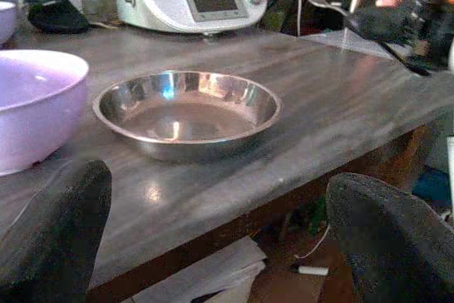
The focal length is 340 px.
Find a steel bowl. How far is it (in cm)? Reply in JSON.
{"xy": [180, 111], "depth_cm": 32.6}
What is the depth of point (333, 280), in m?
0.67
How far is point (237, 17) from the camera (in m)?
0.64
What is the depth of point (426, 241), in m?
0.07
